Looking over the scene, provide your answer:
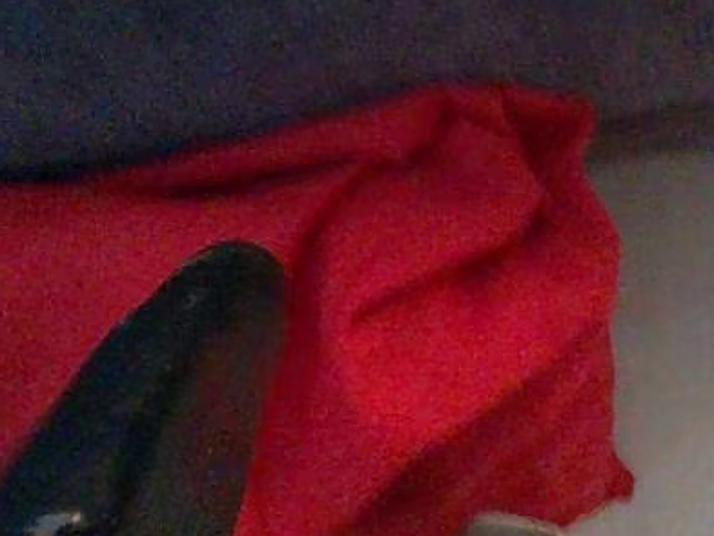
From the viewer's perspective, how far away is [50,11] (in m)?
0.13

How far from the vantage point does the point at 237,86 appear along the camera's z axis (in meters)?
0.15

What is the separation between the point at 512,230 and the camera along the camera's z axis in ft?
0.54

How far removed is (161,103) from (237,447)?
9.3cm

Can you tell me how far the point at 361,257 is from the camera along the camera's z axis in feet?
0.52

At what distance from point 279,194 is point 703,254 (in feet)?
1.14

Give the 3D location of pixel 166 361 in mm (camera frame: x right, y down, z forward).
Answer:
(-17, 9, 71)

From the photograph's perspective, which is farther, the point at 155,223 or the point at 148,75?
the point at 155,223

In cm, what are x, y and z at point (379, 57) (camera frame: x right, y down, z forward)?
(0.5, -4.3, 14.9)

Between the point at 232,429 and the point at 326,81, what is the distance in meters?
0.09

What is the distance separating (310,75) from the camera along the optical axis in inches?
6.01

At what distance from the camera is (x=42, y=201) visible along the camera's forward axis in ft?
0.58

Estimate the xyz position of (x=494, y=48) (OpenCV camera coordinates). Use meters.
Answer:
(0.029, -0.045, 0.149)

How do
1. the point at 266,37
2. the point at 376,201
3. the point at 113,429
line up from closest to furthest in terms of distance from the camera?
the point at 113,429 → the point at 266,37 → the point at 376,201

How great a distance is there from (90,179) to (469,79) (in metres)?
0.09

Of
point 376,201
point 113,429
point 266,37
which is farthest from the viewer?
point 376,201

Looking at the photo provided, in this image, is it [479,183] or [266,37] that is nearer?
[266,37]

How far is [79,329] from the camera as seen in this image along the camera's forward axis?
0.17 meters

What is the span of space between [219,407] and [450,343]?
0.08 meters

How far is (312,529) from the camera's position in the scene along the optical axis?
16.2 cm

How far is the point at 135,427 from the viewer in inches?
2.54

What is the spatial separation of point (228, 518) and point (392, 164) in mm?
101
